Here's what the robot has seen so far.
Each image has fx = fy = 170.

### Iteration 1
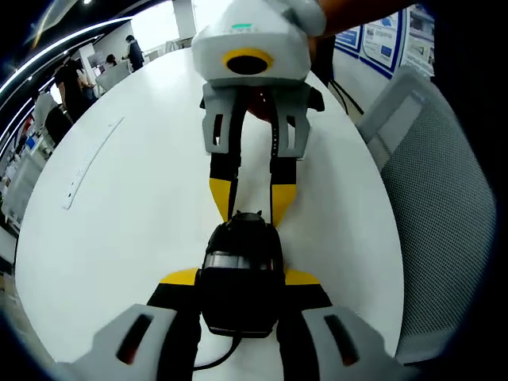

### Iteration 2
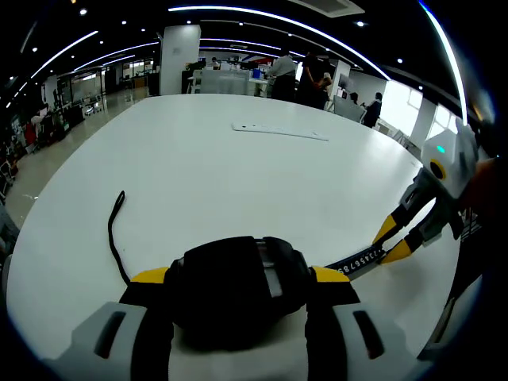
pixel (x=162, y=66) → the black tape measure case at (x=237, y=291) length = 5.685 m
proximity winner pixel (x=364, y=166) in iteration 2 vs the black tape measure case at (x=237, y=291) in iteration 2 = the black tape measure case at (x=237, y=291) in iteration 2
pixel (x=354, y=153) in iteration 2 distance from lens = 0.439 m
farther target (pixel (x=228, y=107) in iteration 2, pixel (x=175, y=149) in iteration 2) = pixel (x=228, y=107) in iteration 2
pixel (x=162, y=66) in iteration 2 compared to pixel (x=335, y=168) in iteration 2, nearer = pixel (x=335, y=168) in iteration 2
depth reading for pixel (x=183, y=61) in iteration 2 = 3.595 m
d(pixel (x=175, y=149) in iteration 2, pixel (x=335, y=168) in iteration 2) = 0.328 m
